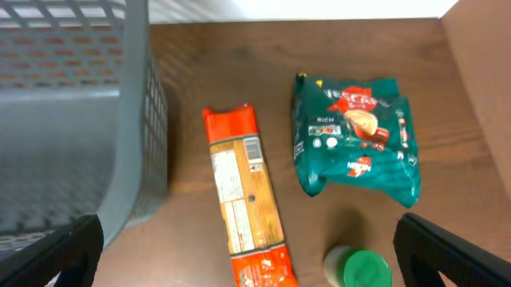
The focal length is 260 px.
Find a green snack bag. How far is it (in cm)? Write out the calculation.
Position in the image: (354, 135)
Edges: (293, 135), (416, 144)
Size in pixels = sqrt((416 - 293)**2 + (144 - 135)**2) = 123 px
Actual size ~ 19.4 cm
Distance from the camera = focal length * actual size / size in pixels = 260 * 19.4 / 123 = 41.0 cm
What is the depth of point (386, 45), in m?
0.552
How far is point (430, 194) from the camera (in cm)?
45.9
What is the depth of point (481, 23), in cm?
49.4
